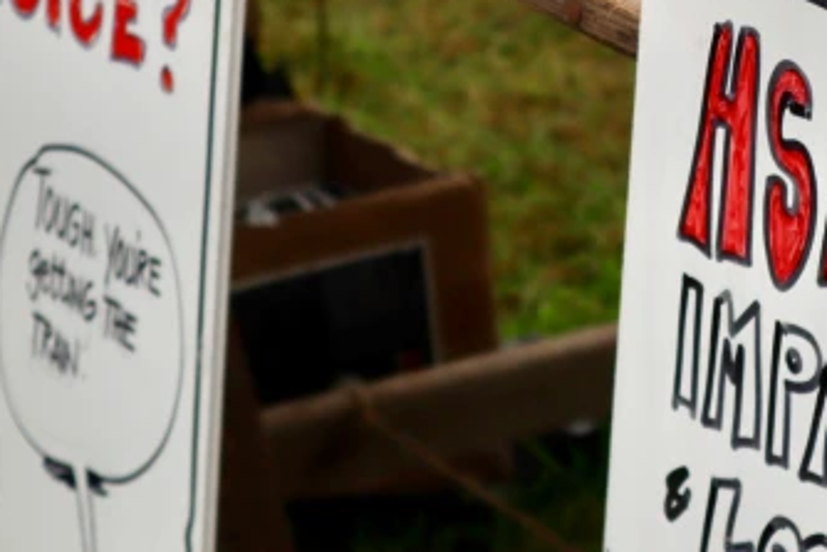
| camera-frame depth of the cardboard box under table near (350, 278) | 2.46 meters |
